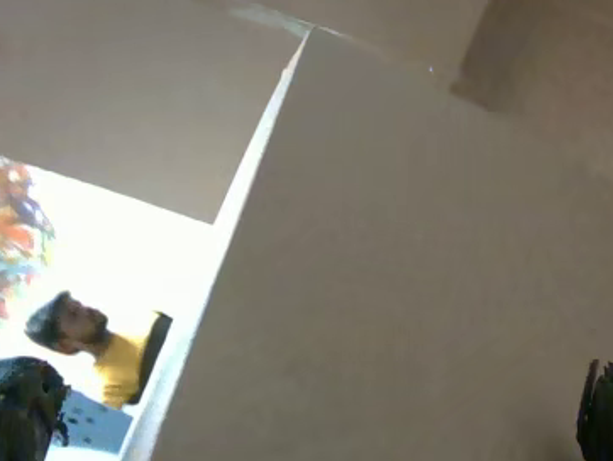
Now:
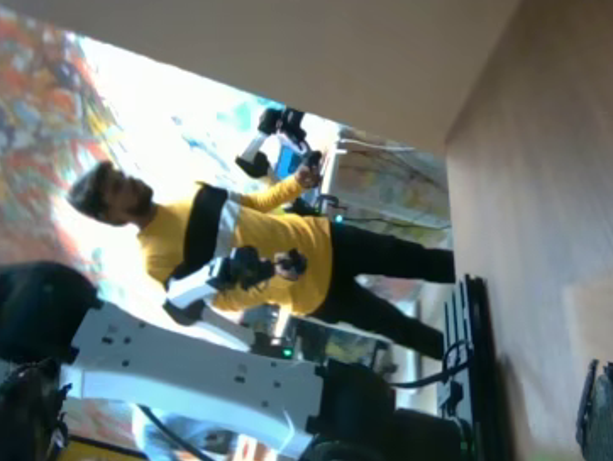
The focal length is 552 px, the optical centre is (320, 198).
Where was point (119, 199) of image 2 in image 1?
[75, 328]
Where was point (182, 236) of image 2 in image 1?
[136, 364]
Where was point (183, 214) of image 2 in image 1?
[139, 342]
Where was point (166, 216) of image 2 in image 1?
[122, 344]
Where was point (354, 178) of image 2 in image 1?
hidden
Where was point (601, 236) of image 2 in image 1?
hidden
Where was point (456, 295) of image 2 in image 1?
hidden
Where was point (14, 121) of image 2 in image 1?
out of view
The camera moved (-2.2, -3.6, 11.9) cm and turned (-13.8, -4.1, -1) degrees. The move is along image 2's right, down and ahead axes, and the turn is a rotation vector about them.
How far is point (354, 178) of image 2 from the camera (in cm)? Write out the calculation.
Same point in image 1: hidden, so can't triangulate
Depth ≈ 290.7 cm
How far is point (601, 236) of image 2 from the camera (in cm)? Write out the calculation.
Same point in image 1: hidden, so can't triangulate
Depth ≈ 40.3 cm
